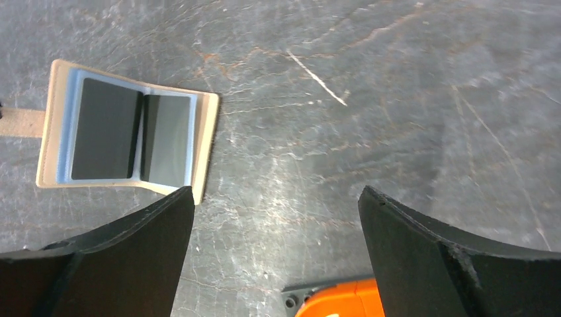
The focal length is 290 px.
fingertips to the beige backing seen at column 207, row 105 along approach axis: 12.2 centimetres
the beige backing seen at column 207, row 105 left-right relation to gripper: left
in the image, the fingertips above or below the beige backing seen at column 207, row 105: below
